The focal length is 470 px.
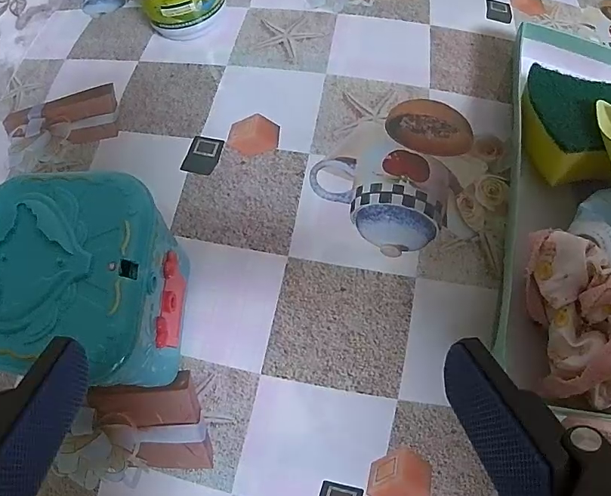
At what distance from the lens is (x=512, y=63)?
281 mm

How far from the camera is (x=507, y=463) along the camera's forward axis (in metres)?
0.080

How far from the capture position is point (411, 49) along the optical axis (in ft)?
0.943

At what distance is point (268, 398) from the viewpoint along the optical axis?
215mm

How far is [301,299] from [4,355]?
0.141m

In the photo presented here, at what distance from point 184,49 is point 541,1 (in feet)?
0.939

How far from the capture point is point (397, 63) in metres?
0.283

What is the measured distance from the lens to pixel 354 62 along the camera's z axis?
11.22 inches

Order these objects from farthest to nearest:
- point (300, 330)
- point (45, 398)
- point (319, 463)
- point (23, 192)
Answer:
point (300, 330) → point (319, 463) → point (23, 192) → point (45, 398)

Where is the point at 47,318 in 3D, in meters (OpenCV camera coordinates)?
(-0.089, 0.026, 0.141)

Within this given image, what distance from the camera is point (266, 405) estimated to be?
0.700 ft

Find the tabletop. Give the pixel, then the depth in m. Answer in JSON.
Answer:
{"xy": [326, 300], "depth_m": 0.231}

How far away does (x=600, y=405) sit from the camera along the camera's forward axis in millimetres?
178

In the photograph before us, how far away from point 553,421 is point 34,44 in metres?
0.417

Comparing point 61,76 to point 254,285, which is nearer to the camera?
point 254,285

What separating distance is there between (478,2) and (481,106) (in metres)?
0.106

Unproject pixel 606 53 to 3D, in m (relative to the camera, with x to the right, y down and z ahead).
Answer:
(0.212, -0.127, 0.250)

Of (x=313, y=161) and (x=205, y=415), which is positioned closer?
(x=205, y=415)
